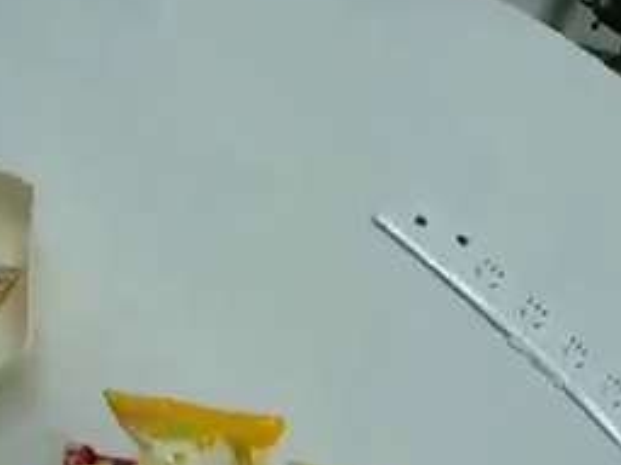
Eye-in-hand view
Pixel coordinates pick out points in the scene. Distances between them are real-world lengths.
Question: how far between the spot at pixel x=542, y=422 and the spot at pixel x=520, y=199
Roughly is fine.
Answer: Somewhere around 20 centimetres.

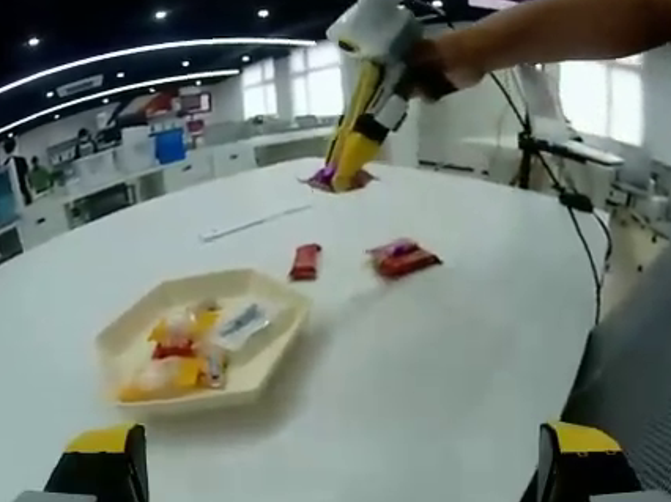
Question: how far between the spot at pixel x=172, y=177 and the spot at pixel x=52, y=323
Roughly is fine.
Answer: Somewhere around 224 centimetres.

